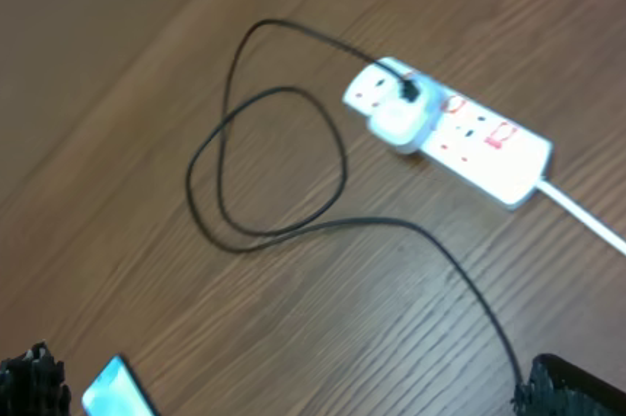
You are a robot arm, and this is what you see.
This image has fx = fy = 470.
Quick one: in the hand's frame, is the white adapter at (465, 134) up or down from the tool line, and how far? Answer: Down by 5.1 cm
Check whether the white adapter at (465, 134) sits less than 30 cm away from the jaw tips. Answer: Nope
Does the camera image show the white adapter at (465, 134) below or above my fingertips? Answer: Above
